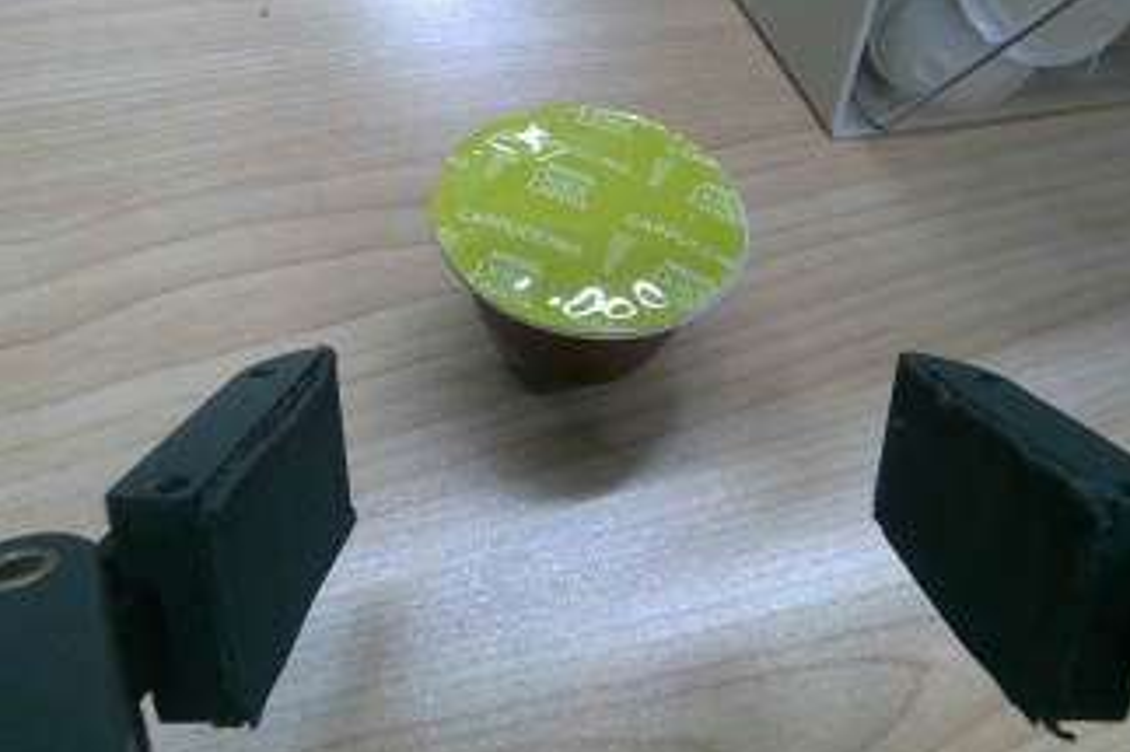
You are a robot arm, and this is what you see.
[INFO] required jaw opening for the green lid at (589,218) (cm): 5.3
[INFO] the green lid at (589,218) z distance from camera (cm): 12.7
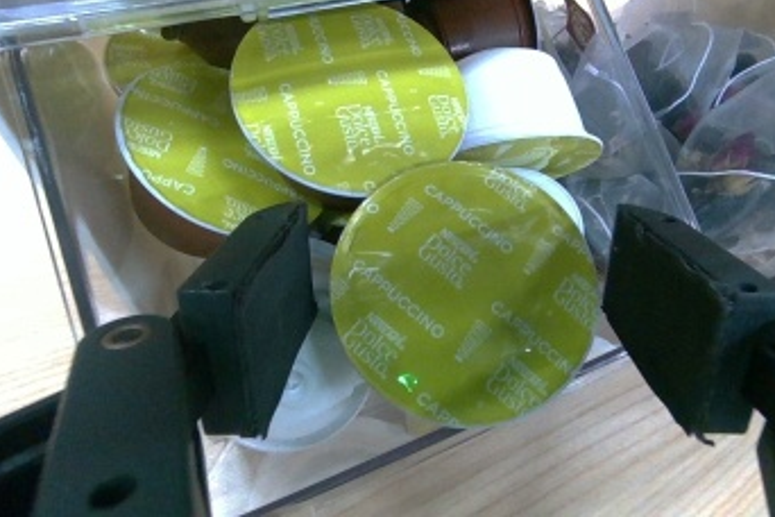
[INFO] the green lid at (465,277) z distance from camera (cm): 9.7
